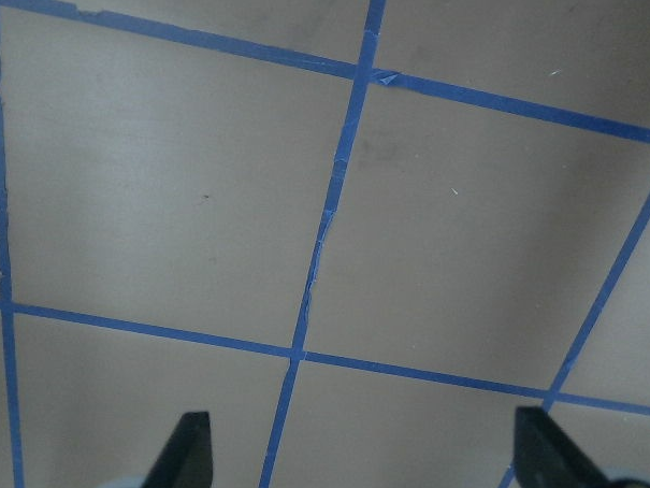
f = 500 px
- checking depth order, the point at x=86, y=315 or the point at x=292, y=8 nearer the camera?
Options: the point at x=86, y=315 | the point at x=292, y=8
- the point at x=292, y=8
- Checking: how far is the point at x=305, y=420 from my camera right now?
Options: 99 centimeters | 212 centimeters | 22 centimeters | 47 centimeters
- 47 centimeters
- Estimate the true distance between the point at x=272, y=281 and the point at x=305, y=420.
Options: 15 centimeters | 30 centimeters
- 15 centimeters
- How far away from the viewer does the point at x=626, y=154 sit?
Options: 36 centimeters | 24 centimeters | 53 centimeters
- 36 centimeters
